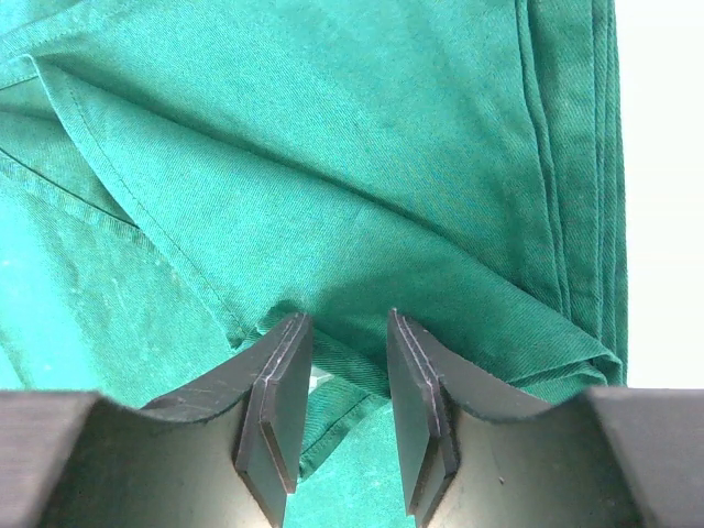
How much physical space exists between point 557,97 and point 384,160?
0.174 ft

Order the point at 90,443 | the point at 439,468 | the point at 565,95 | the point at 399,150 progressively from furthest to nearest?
the point at 399,150, the point at 565,95, the point at 439,468, the point at 90,443

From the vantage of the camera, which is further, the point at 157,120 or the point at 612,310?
the point at 157,120

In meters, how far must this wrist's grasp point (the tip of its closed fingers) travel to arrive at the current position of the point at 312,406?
0.045

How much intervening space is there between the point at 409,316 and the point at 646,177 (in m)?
0.080

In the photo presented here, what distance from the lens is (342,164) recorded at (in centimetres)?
14.7

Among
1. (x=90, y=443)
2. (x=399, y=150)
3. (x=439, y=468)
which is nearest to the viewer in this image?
(x=90, y=443)

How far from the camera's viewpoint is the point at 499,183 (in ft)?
0.431

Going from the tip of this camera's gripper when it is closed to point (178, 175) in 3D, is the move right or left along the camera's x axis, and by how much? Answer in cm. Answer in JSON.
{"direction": "left", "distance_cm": 5.7}

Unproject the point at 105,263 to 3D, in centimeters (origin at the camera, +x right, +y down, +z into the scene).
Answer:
(-10.5, 0.0, 18.5)

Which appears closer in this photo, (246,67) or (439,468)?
(439,468)

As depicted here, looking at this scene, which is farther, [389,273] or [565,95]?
[389,273]

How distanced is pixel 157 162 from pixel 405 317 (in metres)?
0.100

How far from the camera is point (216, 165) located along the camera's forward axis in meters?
0.149

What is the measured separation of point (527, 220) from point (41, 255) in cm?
19.9

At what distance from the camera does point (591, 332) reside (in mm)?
136

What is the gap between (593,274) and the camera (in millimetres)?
130

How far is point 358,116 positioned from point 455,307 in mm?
70

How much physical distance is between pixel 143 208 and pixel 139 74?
0.053 meters

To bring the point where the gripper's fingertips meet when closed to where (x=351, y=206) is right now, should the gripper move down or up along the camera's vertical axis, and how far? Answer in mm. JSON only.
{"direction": "up", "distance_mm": 38}

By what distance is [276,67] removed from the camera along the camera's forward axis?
0.146m

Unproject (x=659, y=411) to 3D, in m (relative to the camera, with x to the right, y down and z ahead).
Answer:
(0.023, 0.011, 0.032)

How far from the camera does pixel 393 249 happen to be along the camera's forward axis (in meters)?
0.143

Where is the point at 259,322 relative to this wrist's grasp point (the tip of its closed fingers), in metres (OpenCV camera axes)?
(-0.031, 0.004, 0.013)

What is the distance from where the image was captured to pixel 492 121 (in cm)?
12.5

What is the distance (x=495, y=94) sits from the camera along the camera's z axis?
122mm

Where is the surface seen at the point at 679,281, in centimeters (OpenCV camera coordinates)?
(9.6, 0.5, 12.5)
